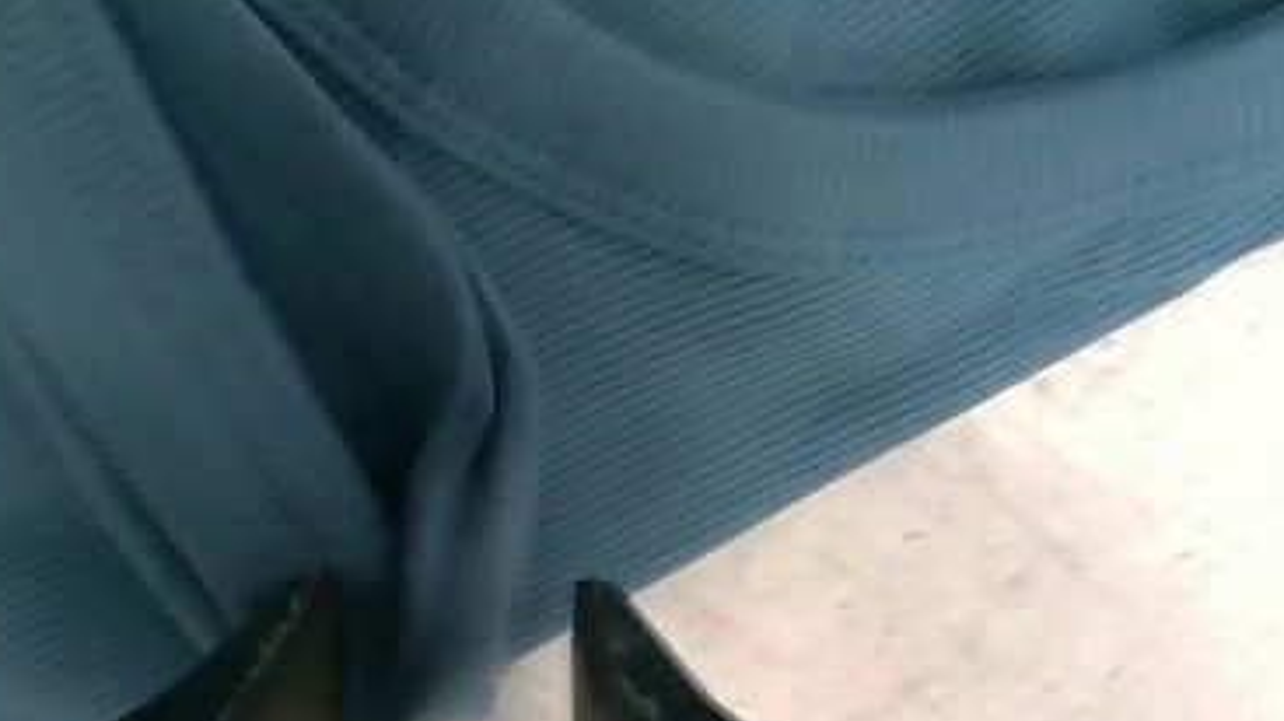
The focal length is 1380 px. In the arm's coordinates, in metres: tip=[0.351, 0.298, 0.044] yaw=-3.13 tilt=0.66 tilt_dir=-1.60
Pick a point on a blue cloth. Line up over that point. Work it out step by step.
Blue cloth: pixel (85, 124)
Going straight down, the gripper lands at: (454, 591)
Gap right in the picture ≈ -0.037 m
Gap up in the picture ≈ 0.051 m
Picture right, in the arm's axes = (cos(yaw), sin(yaw)) = (cos(-3.13), sin(-3.13)) = (-1.000, -0.012)
Picture up, in the arm's axes = (-sin(yaw), cos(yaw)) = (0.012, -1.000)
Move = gap right × picture right + gap up × picture up = -0.037 × (-1.000, -0.012) + 0.051 × (0.012, -1.000) = (0.038, -0.051) m
Goal = tip + move = (0.351, 0.298) + (0.038, -0.051) = (0.389, 0.247) m
Length of the move = √(0.038² + (-0.051)²) = 0.064 m
Lined up before the move (within 0.02 m)? 0.064 ≥ 0.02, so no
